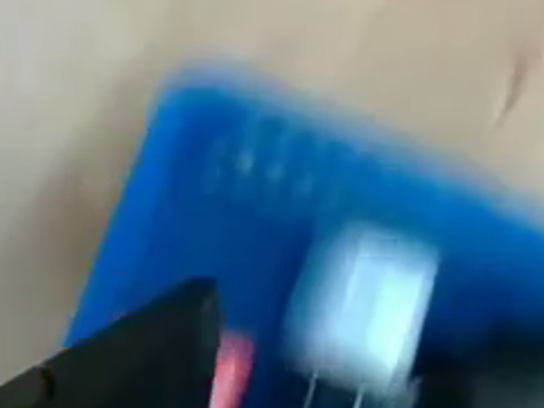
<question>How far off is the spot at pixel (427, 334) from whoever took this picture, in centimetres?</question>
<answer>18.0 cm.</answer>
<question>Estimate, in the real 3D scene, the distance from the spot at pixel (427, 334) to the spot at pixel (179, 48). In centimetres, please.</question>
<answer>9.5 cm.</answer>
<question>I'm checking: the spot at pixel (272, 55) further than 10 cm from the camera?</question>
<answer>Yes.</answer>
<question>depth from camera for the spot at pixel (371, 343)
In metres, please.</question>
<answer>0.166 m.</answer>
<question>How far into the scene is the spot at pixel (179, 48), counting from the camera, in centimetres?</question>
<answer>18.5 cm.</answer>
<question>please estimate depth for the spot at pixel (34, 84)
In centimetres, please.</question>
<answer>17.5 cm.</answer>
